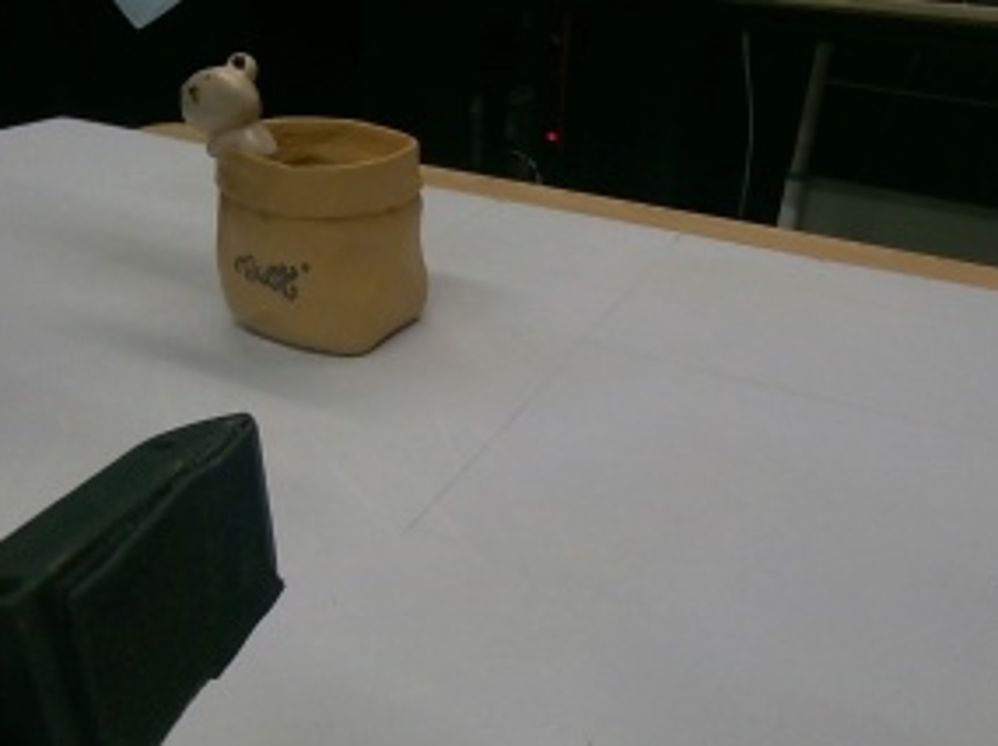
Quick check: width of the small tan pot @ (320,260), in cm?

7.7 cm

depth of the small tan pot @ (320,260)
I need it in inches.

11.2 in

